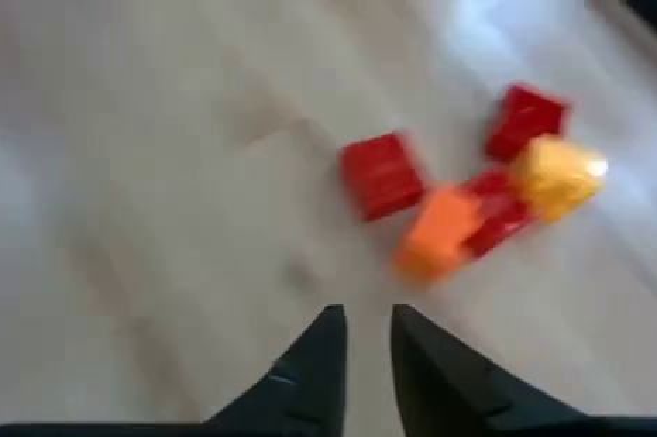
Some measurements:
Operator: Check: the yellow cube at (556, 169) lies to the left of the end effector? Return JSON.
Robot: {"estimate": false}
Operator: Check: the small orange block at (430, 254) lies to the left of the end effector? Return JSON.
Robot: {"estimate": false}
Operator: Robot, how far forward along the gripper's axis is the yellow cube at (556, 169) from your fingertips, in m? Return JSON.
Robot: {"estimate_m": 0.105}
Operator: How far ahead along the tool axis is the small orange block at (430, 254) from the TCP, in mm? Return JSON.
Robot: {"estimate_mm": 71}
